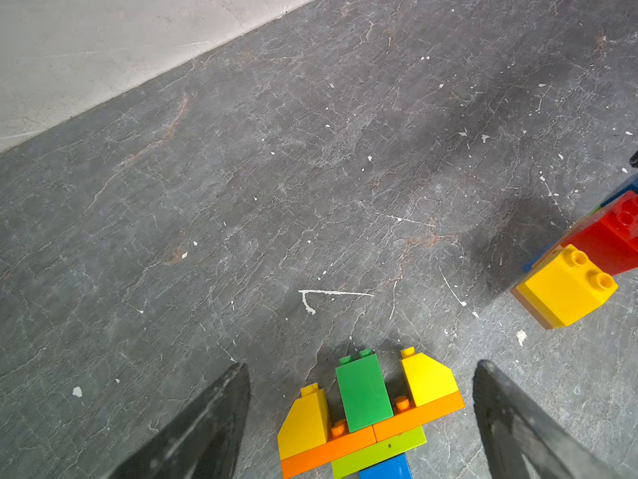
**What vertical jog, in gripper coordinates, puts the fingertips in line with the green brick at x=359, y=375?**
The TCP, moving up or down in the tool frame to center on the green brick at x=359, y=375, needs to go 0.083 metres down.

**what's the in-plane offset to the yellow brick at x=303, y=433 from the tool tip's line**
You'd go 0.037 metres to the left and 0.105 metres down.

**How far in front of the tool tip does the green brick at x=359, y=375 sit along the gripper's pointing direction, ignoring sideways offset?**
Approximately 0.063 metres.

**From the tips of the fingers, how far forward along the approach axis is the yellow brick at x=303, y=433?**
0.039 metres more.

